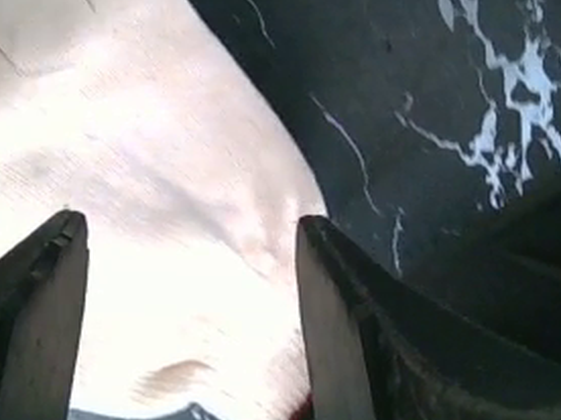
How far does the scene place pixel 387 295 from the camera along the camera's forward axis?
0.105 metres

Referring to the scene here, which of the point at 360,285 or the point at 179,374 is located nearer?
the point at 360,285

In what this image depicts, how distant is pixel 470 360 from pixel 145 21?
17.7cm

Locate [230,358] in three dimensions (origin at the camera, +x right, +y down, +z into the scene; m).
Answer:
(-0.017, 0.048, 0.269)

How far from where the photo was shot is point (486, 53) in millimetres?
321

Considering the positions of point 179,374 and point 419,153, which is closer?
point 179,374

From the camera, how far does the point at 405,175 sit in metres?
0.305

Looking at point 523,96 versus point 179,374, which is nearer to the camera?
point 179,374

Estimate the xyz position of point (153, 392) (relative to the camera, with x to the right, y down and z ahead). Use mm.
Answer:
(-41, 57, 255)

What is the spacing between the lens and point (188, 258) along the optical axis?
9.87 inches

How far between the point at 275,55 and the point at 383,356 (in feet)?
0.632

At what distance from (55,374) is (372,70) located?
0.198m

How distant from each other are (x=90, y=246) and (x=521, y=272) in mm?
119

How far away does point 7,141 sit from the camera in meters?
0.217

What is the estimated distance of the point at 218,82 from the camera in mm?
248

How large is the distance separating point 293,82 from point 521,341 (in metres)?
0.116

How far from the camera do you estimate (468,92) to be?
1.044 ft

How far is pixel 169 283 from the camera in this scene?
0.251m

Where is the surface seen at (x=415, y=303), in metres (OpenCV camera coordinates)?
(0.016, 0.011, 0.102)

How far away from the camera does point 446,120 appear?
31.3cm

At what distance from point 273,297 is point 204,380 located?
0.036 metres

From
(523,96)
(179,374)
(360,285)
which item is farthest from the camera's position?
(523,96)

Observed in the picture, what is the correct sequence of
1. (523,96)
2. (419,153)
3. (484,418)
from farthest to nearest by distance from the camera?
(523,96) > (419,153) > (484,418)
